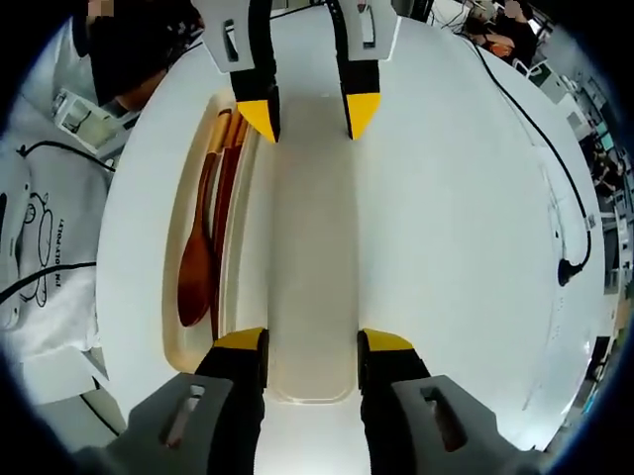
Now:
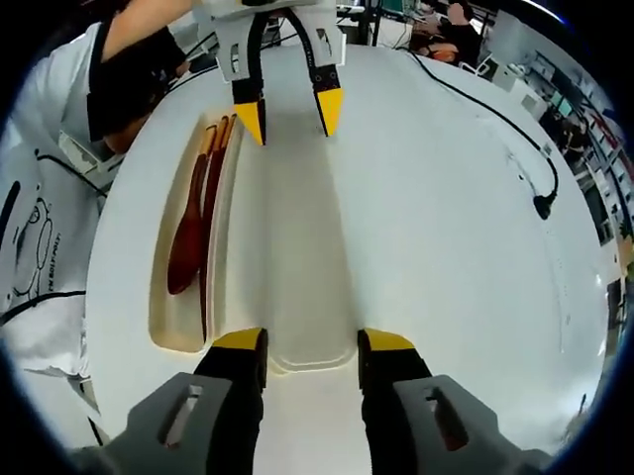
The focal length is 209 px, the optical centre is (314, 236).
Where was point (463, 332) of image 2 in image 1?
hidden
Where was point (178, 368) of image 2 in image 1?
hidden
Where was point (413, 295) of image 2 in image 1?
hidden
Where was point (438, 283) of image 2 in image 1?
[438, 351]
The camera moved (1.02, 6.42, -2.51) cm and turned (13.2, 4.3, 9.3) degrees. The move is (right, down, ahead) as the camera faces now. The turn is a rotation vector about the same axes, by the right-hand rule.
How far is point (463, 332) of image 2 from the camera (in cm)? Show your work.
In image 1: hidden, so can't triangulate
Depth by eye ~ 11.6 cm
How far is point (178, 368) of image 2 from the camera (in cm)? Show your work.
In image 1: hidden, so can't triangulate
Depth by eye ~ 10.8 cm
